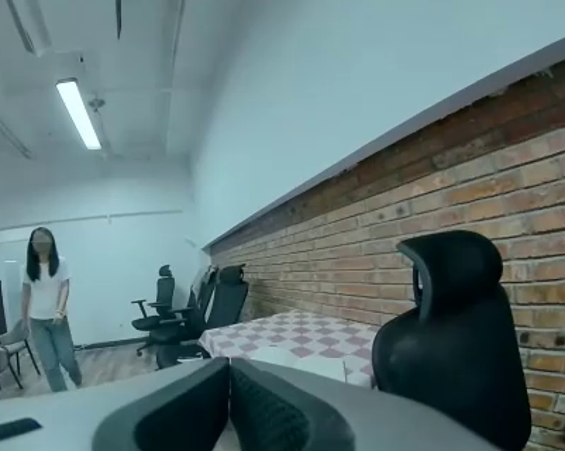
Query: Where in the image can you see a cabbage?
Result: This image doesn't seem to have a cabbage in it.
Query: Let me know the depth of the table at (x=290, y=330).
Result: Around 93 centimetres
